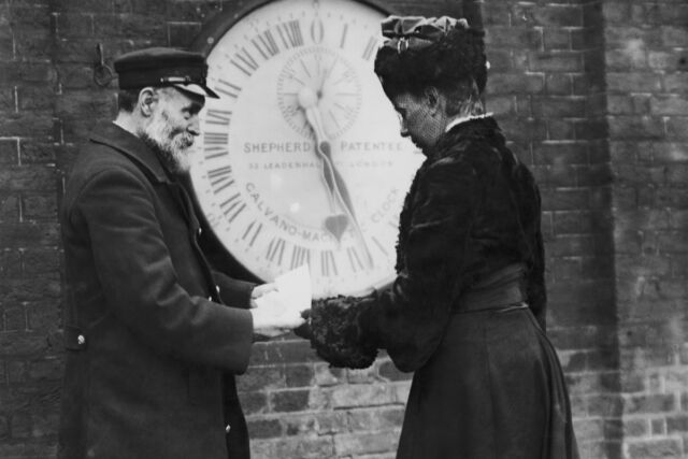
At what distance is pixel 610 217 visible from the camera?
6.09 metres

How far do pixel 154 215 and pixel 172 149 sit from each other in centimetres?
27

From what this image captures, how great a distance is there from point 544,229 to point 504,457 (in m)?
2.41

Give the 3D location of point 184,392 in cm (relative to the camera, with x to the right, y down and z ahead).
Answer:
(-44, 45, 384)

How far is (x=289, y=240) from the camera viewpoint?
5680mm

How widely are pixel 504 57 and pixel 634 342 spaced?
1.36 m

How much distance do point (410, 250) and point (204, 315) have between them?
1.89 ft

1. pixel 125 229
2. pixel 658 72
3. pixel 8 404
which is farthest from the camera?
pixel 658 72

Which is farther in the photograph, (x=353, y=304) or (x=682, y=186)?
(x=682, y=186)

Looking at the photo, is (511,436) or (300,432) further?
(300,432)

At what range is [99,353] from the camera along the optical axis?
379cm

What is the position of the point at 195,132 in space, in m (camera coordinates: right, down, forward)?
(-0.43, -0.28, 4.01)

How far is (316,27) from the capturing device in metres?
5.72

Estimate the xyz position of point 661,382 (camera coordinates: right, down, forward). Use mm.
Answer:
(1400, 673, 6180)

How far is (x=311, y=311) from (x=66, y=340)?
69 cm

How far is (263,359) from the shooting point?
18.6 feet

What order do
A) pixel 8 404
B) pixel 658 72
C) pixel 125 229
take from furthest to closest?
pixel 658 72 > pixel 8 404 > pixel 125 229

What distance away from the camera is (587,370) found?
6.15 meters

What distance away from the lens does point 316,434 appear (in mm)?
5730

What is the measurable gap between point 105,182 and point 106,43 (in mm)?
1797

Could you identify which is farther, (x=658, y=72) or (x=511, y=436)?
(x=658, y=72)

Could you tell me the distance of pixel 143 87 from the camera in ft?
13.0

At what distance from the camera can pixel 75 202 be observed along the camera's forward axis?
377 cm
